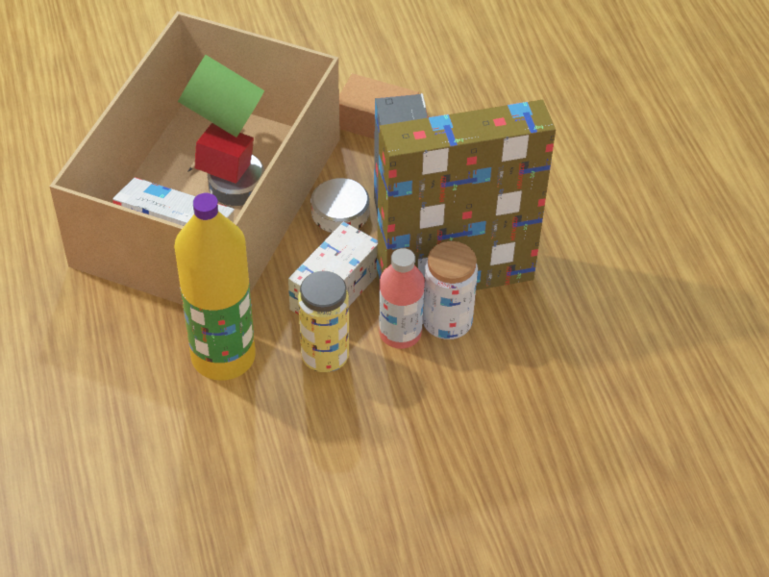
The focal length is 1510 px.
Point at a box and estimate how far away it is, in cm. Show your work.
Location: (467, 188)
Edges: (378, 192), (545, 195)
Size in the image = √((545 − 378)² + (195 − 192)²) = 167 px
True size ≈ 22.5 cm
Distance = focal length × true size ÷ size in the image = 1510 × 22.5 ÷ 167 = 203.4 cm
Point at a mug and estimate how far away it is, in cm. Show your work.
Location: (221, 95)
Edges: (191, 78), (250, 113)
Size in the image = √((250 − 191)² + (113 − 78)²) = 69 px
True size ≈ 9.6 cm
Distance = focal length × true size ÷ size in the image = 1510 × 9.6 ÷ 69 = 210.1 cm
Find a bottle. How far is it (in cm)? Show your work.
Location: (401, 301)
Edges: (380, 298), (423, 298)
Size in the image = 423 − 380 = 43 px
True size ≈ 5.7 cm
Distance = focal length × true size ÷ size in the image = 1510 × 5.7 ÷ 43 = 200.2 cm
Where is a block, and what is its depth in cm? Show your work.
Location: (223, 153)
Edges: (196, 143), (251, 162)
Size in the image = √((251 − 196)² + (162 − 143)²) = 58 px
True size ≈ 8.8 cm
Distance = focal length × true size ÷ size in the image = 1510 × 8.8 ÷ 58 = 229.1 cm
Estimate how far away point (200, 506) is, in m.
1.91
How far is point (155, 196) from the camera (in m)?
2.10
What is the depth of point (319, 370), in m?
2.03
